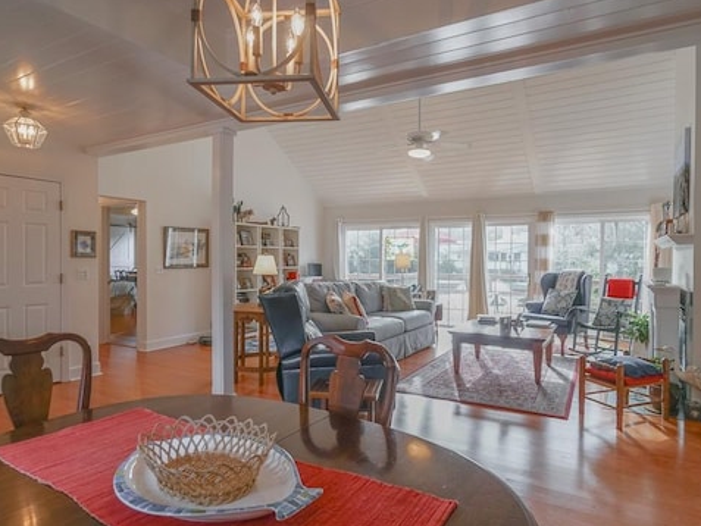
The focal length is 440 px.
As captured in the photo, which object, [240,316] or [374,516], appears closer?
[374,516]

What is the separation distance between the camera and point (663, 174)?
6.19m

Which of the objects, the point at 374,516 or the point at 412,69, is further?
the point at 412,69

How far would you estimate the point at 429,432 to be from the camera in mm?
3069

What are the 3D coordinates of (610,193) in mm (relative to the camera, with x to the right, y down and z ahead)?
(4059, -1081, 6793)

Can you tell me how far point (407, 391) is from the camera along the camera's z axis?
403 centimetres

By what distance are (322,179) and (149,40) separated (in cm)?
625

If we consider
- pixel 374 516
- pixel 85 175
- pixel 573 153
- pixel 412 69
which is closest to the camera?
pixel 374 516

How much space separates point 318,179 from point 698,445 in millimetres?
7081

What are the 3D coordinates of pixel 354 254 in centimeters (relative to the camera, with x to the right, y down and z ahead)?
(10, -15, 921)

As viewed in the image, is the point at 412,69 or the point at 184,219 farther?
the point at 184,219

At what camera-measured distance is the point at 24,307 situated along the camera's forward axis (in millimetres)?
4194

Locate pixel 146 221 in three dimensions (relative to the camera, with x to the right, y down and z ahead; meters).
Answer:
(-2.65, -0.54, 5.94)

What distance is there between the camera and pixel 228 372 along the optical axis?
350cm

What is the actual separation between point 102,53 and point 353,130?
186 inches

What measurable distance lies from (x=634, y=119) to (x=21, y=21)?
6.12m

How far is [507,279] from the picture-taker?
7.71m

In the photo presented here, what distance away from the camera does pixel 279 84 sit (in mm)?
1282

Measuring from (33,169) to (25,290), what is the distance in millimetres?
1109

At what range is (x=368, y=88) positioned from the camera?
279 centimetres

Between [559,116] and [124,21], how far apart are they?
17.0ft

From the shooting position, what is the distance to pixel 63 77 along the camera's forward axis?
9.20ft

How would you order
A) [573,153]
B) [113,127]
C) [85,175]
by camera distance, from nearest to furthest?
[113,127], [85,175], [573,153]
